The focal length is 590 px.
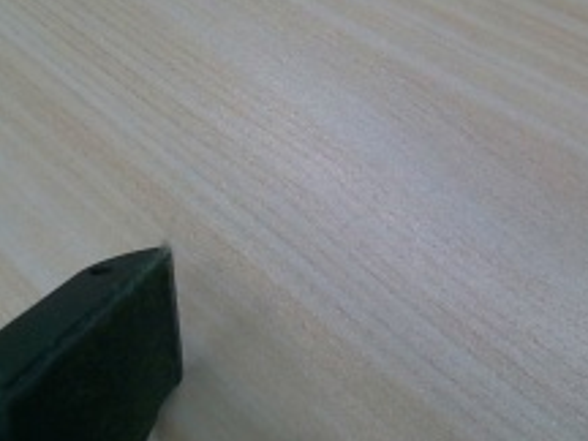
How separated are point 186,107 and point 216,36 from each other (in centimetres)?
2.0

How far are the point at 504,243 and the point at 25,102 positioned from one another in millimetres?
105

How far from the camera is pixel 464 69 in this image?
12.4 cm

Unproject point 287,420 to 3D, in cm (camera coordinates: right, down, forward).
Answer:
(-0.1, 3.3, 9.8)

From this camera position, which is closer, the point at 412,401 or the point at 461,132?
the point at 412,401

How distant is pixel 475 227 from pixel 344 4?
0.208 feet

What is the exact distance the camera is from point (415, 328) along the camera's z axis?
101mm

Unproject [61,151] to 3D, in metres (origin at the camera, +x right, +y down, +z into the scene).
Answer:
(-0.046, -0.014, 0.130)

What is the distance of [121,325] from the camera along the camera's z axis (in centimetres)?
7.4

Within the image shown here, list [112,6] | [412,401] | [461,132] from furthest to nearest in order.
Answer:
[112,6], [461,132], [412,401]

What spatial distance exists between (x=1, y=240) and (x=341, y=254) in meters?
0.065

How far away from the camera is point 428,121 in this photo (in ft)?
0.393

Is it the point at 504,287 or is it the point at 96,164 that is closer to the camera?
the point at 504,287

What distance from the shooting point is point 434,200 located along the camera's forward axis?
0.111 metres

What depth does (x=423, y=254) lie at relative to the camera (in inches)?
4.20

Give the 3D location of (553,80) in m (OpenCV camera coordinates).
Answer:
(0.056, -0.030, 0.119)

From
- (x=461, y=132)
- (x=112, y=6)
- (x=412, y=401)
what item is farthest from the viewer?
(x=112, y=6)

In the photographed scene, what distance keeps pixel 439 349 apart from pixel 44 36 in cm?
11.3

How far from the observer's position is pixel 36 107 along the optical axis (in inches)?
5.38

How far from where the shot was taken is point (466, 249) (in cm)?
10.6

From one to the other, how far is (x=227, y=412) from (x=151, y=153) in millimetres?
55

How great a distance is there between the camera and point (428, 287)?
4.09 inches
